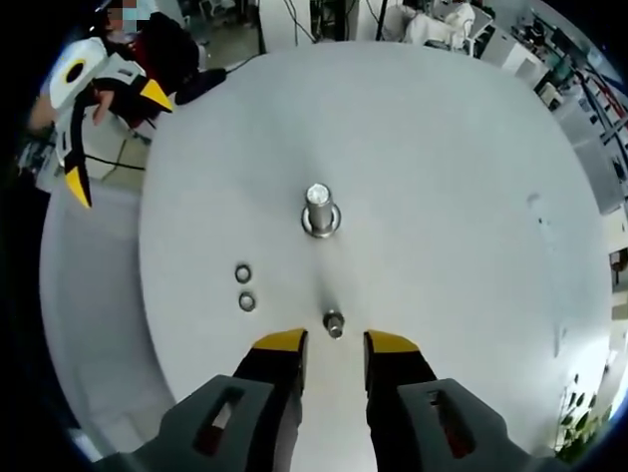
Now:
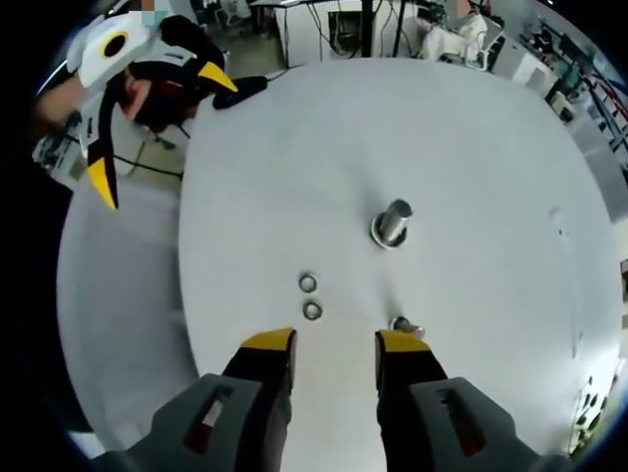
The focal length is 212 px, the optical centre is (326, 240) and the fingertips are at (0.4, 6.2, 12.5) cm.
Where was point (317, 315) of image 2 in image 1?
[252, 306]
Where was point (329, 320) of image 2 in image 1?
[263, 311]
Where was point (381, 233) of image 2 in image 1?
[312, 222]
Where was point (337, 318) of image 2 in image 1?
[271, 309]
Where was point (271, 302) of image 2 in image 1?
[211, 294]
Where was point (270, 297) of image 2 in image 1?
[210, 289]
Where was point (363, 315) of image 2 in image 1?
[297, 306]
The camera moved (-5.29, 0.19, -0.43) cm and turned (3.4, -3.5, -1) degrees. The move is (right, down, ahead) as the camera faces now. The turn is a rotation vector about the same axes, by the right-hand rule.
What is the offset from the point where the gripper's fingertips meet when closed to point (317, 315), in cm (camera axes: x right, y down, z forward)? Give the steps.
Same point in image 1: (252, 306)
Lens distortion: too large to triangulate
Depth by eye ≈ 19.5 cm
Right of the camera ≈ -0.9 cm
Down from the camera ≈ 7.2 cm
From the fingertips = (right, down, depth) - fingertips = (-0.9, 7.2, 19.5) - (0.4, 6.2, 12.5) = (-1.3, 1.0, 7.0) cm
Between the fingers? no
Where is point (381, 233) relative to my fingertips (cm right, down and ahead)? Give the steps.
Same point in image 1: (312, 222)
Lens distortion: small
Corrected for the turn = (312, 222) rotated by (-3.4, 3.5, 1) degrees = (325, 235)
Disparity in x = 325 - 381 = -56 px
Pixels from centre = 325 - 326 = -1 px
Depth = (focal length × move right - pixels from centre × move ahead) / disparity = (212 × (-5.29) - (-1) × (-0.43)) / (-56) = (-1121.48 - 0.43) / (-56) = -1121.91 / (-56) = 20.0 cm
Right of the camera ≈ 5.3 cm
Down from the camera ≈ -0.8 cm
From the fingertips = (right, down, depth) - fingertips = (5.3, -0.8, 20.0) - (0.4, 6.2, 12.5) = (4.9, -7.0, 7.5) cm
Between the fingers? no
